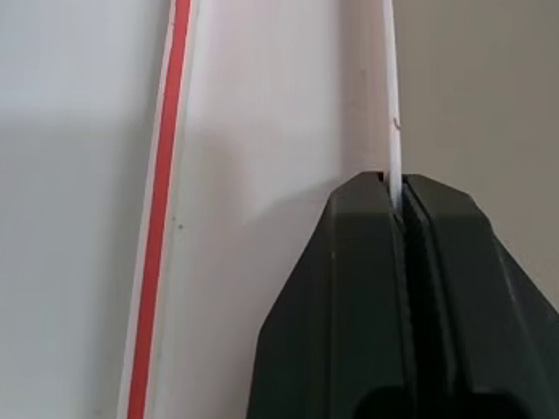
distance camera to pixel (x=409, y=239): 0.08 metres
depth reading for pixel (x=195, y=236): 0.11 metres
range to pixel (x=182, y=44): 0.12 metres
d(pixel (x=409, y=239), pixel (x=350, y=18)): 0.06 metres
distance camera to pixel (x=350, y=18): 0.12 metres
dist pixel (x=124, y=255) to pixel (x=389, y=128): 0.05 metres
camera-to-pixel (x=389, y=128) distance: 0.10 metres
